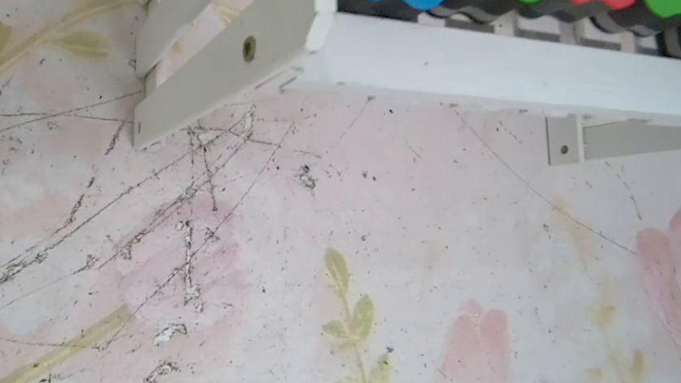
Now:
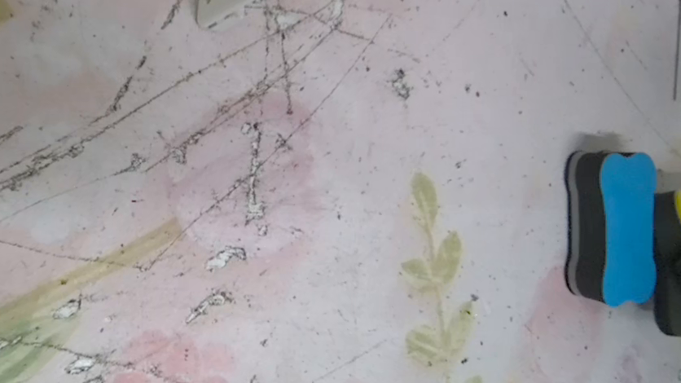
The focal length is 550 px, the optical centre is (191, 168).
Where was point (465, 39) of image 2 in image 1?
[358, 135]
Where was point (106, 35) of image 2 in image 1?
[61, 164]
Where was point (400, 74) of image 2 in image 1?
[305, 169]
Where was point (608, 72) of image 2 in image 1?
[487, 149]
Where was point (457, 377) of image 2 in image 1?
out of view
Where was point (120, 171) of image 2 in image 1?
[77, 270]
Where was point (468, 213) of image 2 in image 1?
[377, 278]
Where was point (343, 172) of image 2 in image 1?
[264, 253]
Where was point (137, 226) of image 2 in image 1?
[94, 313]
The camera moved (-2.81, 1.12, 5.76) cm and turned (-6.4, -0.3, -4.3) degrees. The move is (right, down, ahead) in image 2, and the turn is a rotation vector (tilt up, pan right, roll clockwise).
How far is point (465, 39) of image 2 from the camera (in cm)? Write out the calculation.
Same point in image 1: (358, 135)
Lens distortion: small, but non-square pixels can throw off triangulation
Depth ~ 26.4 cm
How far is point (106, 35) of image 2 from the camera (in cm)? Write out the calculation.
Same point in image 1: (61, 164)
Lens distortion: small, but non-square pixels can throw off triangulation
Depth ~ 21.0 cm
